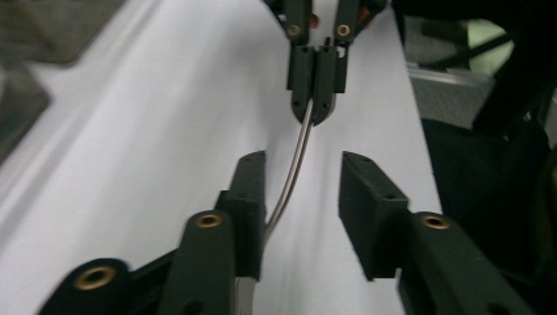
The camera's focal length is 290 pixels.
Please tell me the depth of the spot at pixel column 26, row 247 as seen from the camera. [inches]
5.7in.
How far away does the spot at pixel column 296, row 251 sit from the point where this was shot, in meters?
0.152m.
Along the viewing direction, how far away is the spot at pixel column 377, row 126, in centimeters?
20.3cm.
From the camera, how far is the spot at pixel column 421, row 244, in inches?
2.5in.
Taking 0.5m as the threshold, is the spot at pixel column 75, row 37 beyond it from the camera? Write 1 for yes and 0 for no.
0
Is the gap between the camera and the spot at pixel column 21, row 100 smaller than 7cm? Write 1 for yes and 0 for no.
0
